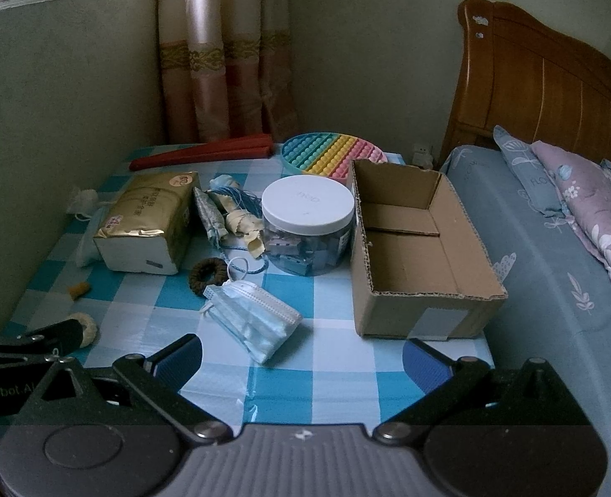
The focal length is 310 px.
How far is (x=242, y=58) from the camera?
1.988 ft

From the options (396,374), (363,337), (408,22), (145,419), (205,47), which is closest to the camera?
(145,419)

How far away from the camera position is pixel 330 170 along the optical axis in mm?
490

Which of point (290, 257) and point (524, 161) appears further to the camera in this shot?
point (524, 161)

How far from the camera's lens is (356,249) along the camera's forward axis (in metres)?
0.302

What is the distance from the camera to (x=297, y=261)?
321 millimetres

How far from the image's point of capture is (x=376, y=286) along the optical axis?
0.324m

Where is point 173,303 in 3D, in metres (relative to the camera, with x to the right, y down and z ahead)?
(-0.134, 0.054, 0.294)

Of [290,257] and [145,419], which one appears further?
[290,257]

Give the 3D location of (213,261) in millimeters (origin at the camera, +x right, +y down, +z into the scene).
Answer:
(-97, 14, 322)

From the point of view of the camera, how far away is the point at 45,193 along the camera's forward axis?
32.7 centimetres

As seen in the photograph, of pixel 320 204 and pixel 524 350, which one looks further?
pixel 524 350

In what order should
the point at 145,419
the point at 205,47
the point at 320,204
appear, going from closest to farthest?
the point at 145,419 → the point at 320,204 → the point at 205,47

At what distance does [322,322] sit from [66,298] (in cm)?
29.6

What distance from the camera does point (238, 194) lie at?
38.4 cm

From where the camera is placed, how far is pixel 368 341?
273mm

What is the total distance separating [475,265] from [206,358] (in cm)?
27.7

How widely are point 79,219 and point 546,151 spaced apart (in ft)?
3.900

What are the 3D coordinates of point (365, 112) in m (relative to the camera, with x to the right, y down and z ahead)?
(0.236, -0.539, 1.141)

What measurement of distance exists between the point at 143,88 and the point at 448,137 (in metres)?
1.027

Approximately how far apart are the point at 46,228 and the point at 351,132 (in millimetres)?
1122

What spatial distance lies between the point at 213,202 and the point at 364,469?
0.364 m

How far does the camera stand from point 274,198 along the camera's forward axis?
0.318 meters
